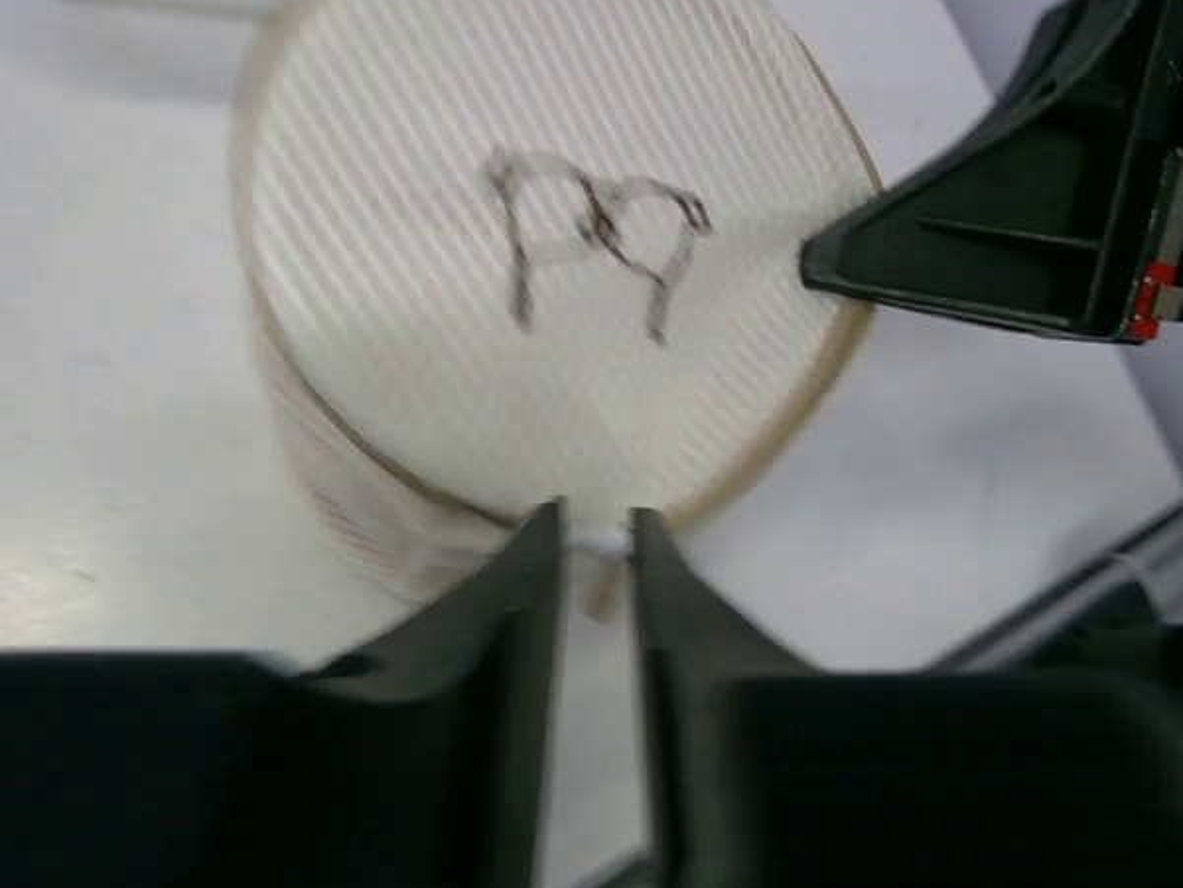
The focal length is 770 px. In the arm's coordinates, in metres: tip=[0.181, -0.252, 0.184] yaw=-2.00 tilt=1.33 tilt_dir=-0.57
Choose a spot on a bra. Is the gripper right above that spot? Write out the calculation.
Bra: at (594, 227)
Going straight down, the gripper lands at: (384, 635)
Gap right in the picture: about 0.002 m
Gap up in the picture: about 0.076 m
Picture right, in the arm's axes = (cos(yaw), sin(yaw)) = (cos(-2.00), sin(-2.00)) = (-0.416, -0.909)
Picture up, in the arm's axes = (-sin(yaw), cos(yaw)) = (0.909, -0.416)
Move = gap right * picture right + gap up * picture up = 0.002 * (-0.416, -0.909) + 0.076 * (0.909, -0.416) = (0.068, -0.033) m
Goal = tip + move = (0.181, -0.252) + (0.068, -0.033) = (0.249, -0.285) m
Distance to move = sqrt(0.068^2 + (-0.033)^2) = 0.076 m
Lined up (within 0.02 m)? 0.076 >= 0.02, so no
